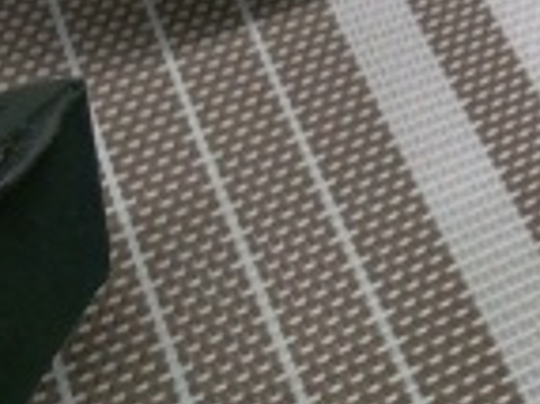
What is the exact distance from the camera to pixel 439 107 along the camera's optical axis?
11.6 centimetres

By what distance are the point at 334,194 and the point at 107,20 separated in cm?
4.3

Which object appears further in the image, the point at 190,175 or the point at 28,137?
the point at 190,175

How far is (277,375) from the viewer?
4.15 inches

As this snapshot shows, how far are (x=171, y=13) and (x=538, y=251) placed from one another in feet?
0.21

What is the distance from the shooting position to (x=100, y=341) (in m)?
0.11

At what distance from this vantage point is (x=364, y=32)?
4.78 inches

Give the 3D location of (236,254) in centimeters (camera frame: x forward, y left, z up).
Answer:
(11.1, 0.4, -0.7)

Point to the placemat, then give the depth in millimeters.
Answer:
(481, 50), 119 millimeters

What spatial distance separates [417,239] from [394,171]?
10 millimetres

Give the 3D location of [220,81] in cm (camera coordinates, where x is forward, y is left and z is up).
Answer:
(12.1, 0.7, 1.8)

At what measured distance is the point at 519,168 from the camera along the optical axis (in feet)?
0.37

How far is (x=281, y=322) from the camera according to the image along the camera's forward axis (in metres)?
0.11

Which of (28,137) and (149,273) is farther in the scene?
(149,273)

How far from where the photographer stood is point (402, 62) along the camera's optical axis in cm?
11.9

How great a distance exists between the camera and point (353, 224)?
0.11m

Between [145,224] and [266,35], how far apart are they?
0.107 feet
